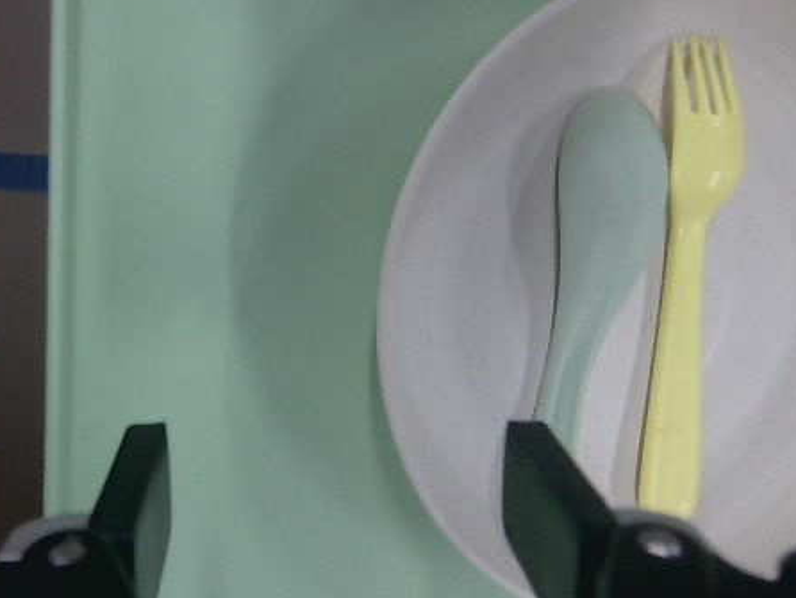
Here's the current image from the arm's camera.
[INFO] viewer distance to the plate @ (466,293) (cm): 23.4
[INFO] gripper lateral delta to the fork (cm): right 10.9
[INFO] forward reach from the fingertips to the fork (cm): 9.4
